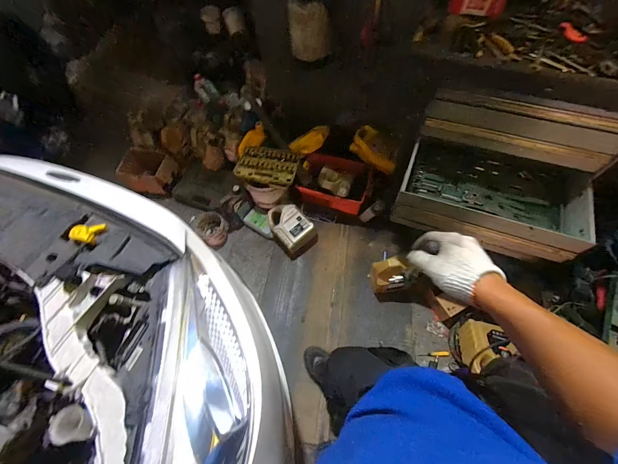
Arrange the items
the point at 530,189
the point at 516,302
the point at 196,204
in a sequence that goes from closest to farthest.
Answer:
1. the point at 516,302
2. the point at 530,189
3. the point at 196,204

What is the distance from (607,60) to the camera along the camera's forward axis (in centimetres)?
79.6

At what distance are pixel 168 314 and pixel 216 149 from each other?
1494 mm

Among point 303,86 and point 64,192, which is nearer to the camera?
point 64,192

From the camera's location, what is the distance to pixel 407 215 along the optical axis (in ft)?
3.888

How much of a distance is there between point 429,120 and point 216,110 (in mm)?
1446

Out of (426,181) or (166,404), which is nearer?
(166,404)

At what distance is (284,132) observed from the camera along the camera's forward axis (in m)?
1.750

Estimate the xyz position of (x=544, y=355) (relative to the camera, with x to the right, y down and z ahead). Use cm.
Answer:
(26.1, 13.7, 31.5)

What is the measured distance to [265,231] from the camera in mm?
1650

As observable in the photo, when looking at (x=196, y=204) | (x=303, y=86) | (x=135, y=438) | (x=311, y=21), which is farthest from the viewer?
(x=196, y=204)

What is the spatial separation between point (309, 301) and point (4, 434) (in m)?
1.129

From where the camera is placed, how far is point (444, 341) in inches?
53.53

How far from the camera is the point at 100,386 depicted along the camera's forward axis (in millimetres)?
515

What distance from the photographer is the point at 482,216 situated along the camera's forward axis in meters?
1.028

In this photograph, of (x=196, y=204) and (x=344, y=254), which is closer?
(x=344, y=254)

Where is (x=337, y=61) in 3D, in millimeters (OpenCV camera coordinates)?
(146, -872, 1454)

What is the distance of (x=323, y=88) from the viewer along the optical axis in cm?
157.1

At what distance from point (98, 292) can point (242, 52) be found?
6.898 ft

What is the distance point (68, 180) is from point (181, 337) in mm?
657

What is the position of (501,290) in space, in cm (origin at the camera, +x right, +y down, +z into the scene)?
(24.6, 7.5, 36.3)

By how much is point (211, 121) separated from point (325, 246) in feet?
3.782

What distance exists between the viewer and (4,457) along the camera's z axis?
0.496 m
